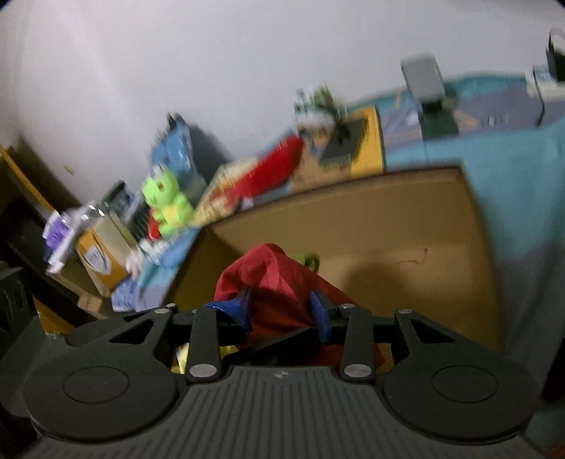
> Given the green frog plush located at 166,205 and the red plush located at 271,168, return the one farther from the camera.
The green frog plush
> Given the point at 195,408 and the point at 185,294, return the one farther from the camera.
The point at 185,294
> Given the point at 424,311 and the point at 264,300, return the one farther from the camera.
The point at 424,311
> Given the point at 125,254 and the point at 184,387, return the one farther from the camera.
The point at 125,254
> Give me the depth of the point at 365,253. Round it. Say it as you would aloud.
Thirty centimetres
